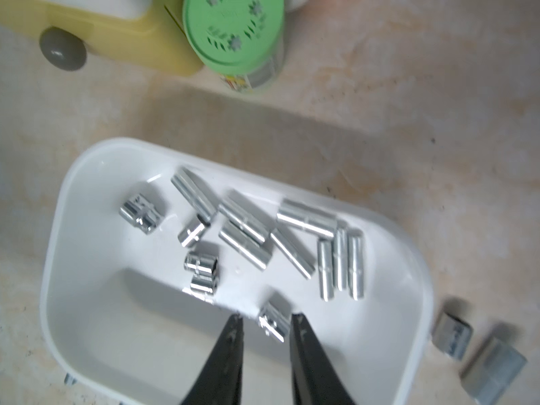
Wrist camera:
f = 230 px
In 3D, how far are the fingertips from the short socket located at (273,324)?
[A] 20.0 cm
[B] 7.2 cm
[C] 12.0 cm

C

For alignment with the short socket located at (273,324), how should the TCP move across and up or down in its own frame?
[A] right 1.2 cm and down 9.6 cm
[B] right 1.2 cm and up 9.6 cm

A

